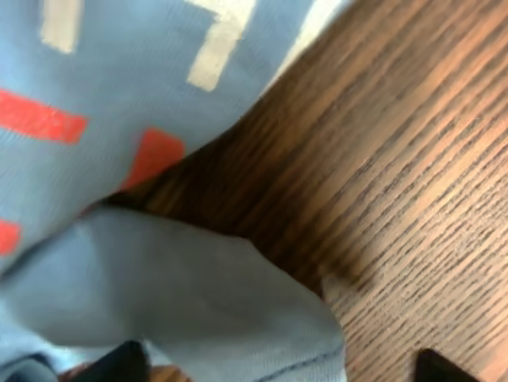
- Give the vertical distance between the gripper's pointing direction and the shirt at x=255, y=338 in the hand-mounted camera view. (in mm)
- 5 mm up
